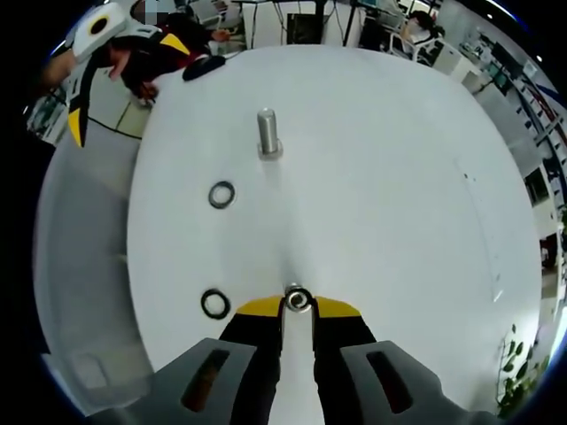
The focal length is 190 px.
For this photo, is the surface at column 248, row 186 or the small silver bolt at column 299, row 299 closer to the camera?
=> small silver bolt at column 299, row 299
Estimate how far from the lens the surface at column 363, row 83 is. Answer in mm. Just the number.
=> 297
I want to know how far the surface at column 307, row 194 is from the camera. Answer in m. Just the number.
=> 0.214
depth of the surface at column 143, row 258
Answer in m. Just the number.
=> 0.185
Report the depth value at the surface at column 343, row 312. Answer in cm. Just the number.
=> 8.4
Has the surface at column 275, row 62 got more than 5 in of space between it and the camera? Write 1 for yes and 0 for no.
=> 1
